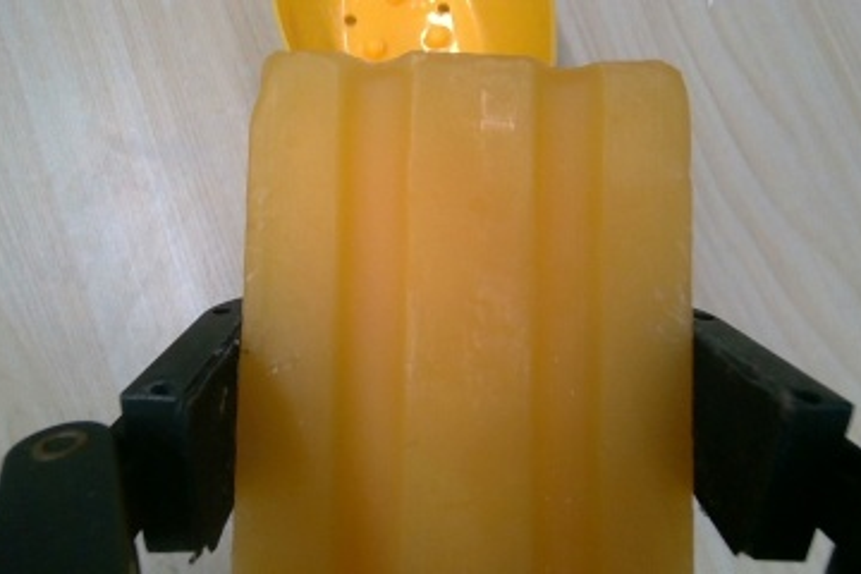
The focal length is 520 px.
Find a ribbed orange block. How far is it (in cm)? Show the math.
Location: (467, 324)
Edge pixels: (245, 313), (692, 313)
Span in pixels = 692 - 245 = 447 px
Actual span ≈ 6.6 cm
Distance from the camera = focal length · actual span / span in pixels = 520 · 6.6 / 447 = 7.7 cm
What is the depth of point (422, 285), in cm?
7.5
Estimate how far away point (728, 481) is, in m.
0.07
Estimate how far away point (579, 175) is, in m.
0.08
